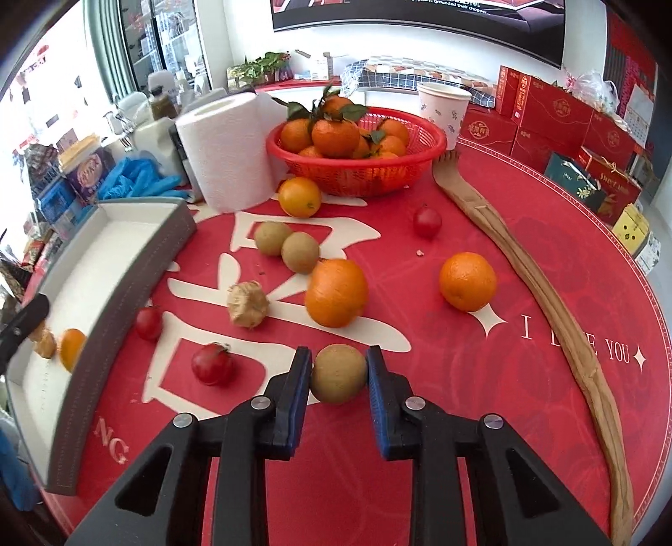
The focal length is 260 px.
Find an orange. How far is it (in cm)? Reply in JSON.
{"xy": [467, 281], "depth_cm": 13.0}
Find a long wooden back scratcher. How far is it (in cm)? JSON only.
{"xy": [533, 279], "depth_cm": 15.2}
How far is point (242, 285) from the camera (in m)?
0.141
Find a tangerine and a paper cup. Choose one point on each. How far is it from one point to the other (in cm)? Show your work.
Tangerine: at (299, 196), depth ~ 18.8 cm
Paper cup: at (444, 105), depth ~ 23.3 cm
Difference in the image plane ~ 21.4 cm
Depth difference = 23.3 - 18.8 = 4.5 cm
Total distance = sqrt(difference in the image plane**2 + depth difference**2) = sqrt(21.4**2 + 4.5**2) = 21.9 cm
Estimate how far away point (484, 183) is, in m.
0.238
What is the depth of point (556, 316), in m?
0.132
